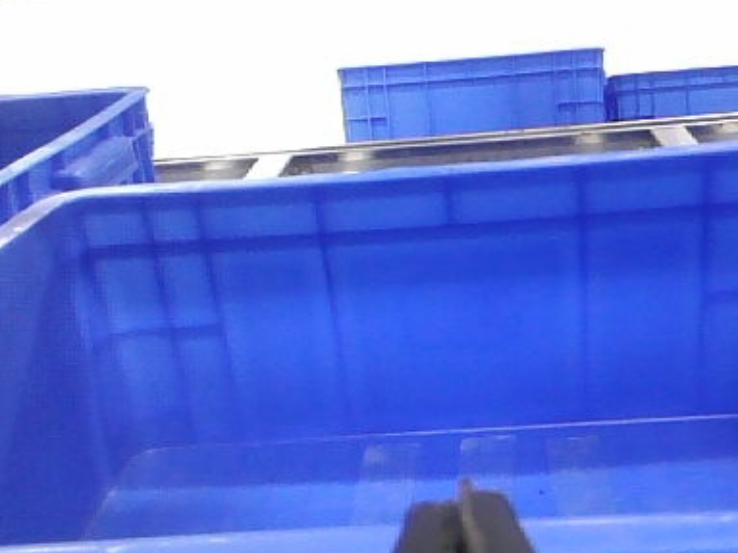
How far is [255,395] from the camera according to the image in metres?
0.556

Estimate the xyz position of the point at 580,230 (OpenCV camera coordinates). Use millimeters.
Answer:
(113, -25, 499)

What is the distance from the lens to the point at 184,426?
56.8 cm

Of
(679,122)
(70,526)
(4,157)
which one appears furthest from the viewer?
(679,122)

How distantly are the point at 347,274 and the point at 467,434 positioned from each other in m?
0.118

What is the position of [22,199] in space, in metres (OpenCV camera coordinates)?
(-0.211, -0.047, 0.604)

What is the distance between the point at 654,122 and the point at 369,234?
78.4 centimetres

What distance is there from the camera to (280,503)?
50.9 centimetres

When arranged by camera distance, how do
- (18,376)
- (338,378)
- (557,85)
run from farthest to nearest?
1. (557,85)
2. (338,378)
3. (18,376)

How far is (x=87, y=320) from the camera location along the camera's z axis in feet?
1.750

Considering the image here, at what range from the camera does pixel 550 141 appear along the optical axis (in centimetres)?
117.0

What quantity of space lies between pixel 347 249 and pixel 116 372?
153mm

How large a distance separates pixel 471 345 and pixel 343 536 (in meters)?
0.312

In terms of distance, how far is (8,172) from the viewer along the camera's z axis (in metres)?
0.594

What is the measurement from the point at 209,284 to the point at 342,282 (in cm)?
7.4

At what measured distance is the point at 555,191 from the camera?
493 millimetres

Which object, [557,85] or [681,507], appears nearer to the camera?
[681,507]

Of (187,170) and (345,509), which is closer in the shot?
(345,509)

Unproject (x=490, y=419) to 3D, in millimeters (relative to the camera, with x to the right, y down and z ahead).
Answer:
(71, 83, 545)

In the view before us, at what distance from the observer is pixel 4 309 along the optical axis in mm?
454

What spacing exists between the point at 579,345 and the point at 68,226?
0.284m

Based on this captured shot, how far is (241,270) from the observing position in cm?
52.8

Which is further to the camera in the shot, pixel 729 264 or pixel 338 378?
pixel 338 378
